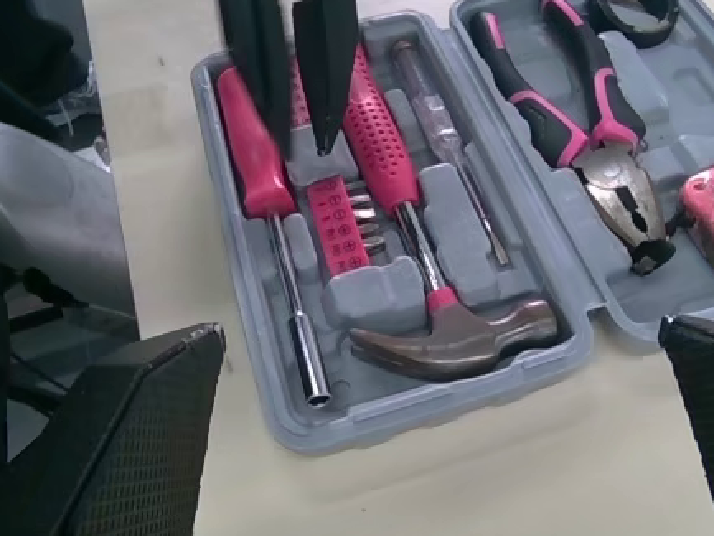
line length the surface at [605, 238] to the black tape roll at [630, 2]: 0.16 metres
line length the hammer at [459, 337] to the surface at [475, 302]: 0.02 metres
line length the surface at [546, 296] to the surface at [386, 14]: 0.17 metres
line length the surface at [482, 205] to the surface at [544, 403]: 0.08 metres
